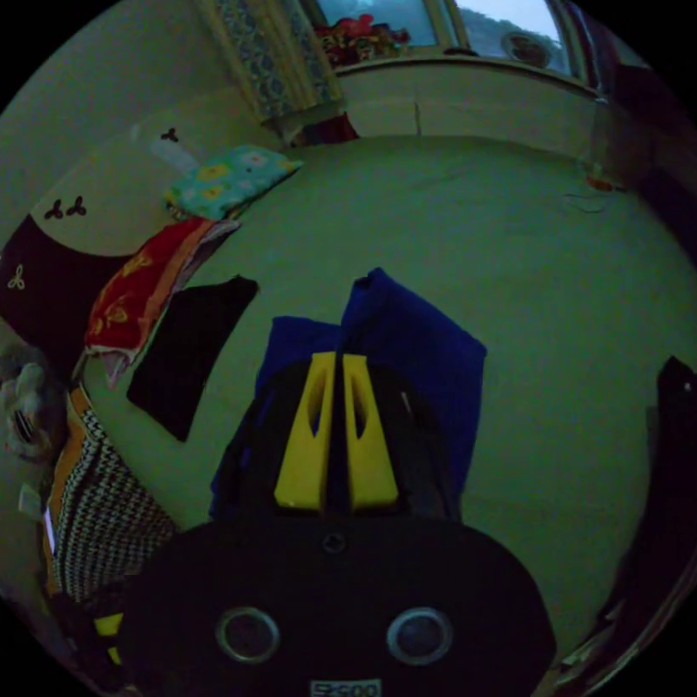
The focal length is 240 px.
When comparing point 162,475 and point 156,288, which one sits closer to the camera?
point 162,475

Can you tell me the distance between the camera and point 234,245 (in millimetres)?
901

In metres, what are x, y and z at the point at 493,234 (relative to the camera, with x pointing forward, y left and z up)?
(0.538, -0.393, 0.315)

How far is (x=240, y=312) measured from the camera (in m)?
0.603

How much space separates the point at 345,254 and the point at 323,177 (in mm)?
822

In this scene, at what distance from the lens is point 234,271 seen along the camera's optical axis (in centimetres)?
76.2

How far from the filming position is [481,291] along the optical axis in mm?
447

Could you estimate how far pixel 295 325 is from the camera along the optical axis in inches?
18.73

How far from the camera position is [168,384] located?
1.747 feet

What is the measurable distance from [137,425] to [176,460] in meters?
0.264

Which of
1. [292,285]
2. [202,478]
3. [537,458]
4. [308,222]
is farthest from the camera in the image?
[308,222]

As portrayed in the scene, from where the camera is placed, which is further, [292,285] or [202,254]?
[202,254]

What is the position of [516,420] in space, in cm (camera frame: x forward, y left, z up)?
(30.4, -26.2, -10.7)

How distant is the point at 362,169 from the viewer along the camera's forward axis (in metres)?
1.017

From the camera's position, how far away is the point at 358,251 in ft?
2.017

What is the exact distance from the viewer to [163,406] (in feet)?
1.662

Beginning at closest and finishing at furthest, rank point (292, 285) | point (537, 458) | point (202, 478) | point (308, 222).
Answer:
point (537, 458), point (202, 478), point (292, 285), point (308, 222)

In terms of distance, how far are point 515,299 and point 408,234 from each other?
337 millimetres

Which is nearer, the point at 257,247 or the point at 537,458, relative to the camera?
the point at 537,458

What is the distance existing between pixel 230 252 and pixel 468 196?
3.037 ft

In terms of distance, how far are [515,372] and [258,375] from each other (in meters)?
0.467

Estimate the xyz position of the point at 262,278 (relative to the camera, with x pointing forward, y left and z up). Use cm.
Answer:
(67.2, 25.6, 21.4)

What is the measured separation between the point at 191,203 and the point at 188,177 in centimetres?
24.2
